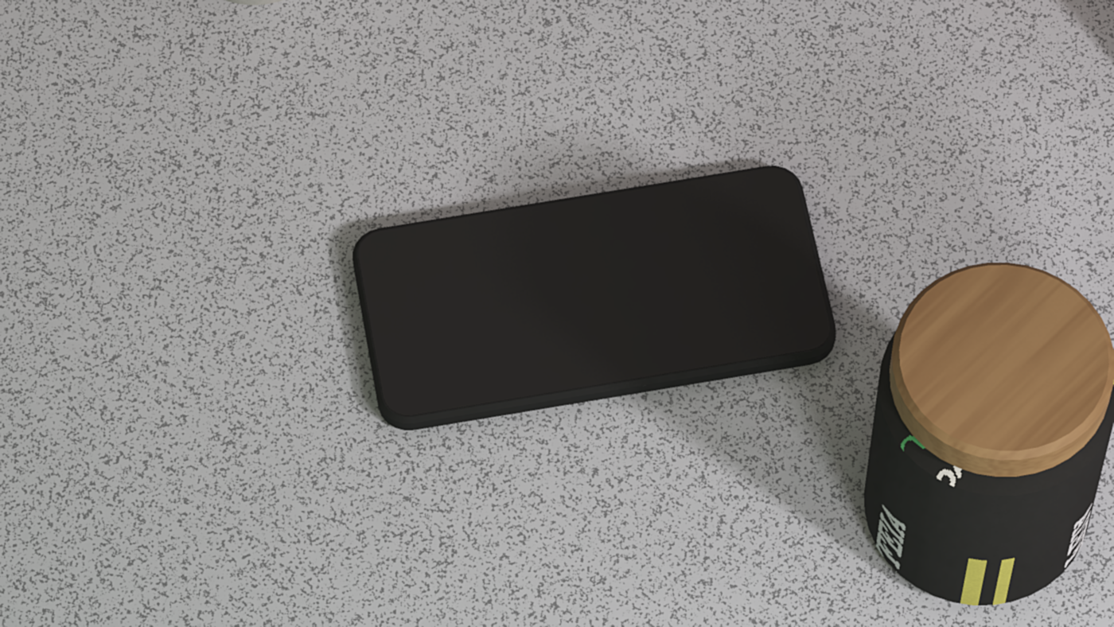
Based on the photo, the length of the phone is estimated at 0.15 m.
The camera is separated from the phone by 1.30 m.
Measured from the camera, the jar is 1.17 m away.
